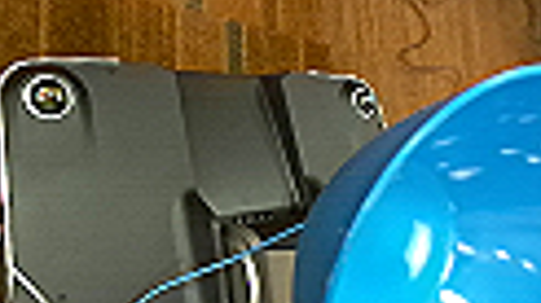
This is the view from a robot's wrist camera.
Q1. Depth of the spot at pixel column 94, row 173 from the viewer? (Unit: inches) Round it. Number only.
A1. 18

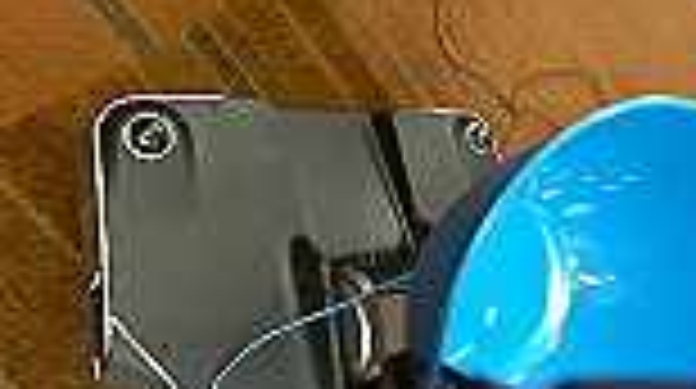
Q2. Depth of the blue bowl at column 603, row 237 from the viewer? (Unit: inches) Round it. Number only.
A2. 7

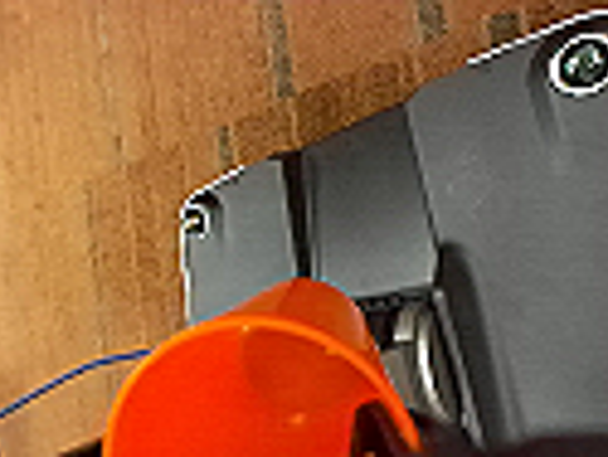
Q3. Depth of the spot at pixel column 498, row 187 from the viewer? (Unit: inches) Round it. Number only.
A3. 17

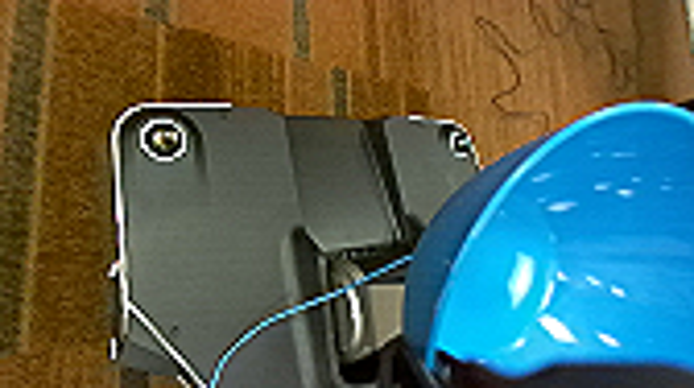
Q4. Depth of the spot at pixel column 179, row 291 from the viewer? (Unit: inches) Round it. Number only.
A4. 17

